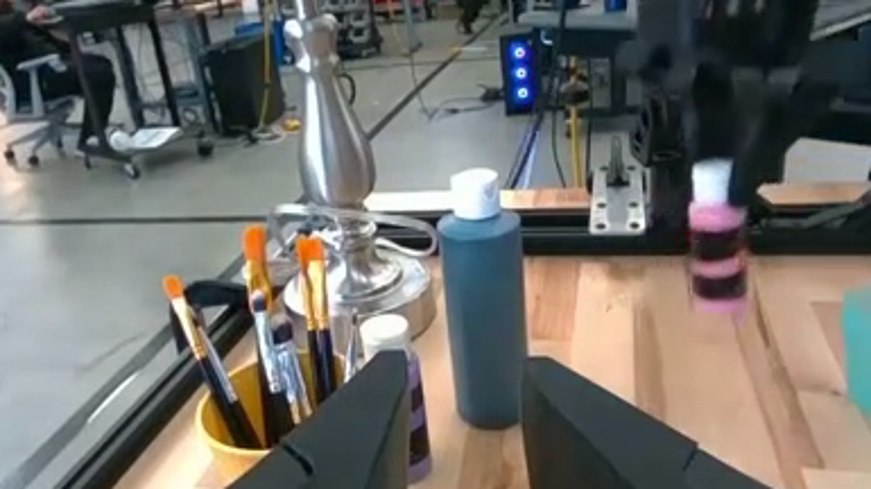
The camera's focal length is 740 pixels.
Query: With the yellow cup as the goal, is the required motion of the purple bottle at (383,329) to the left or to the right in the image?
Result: Left.
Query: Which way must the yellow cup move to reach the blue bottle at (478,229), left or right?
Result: Right.
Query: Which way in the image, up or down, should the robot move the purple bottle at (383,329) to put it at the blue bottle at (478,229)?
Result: Up.
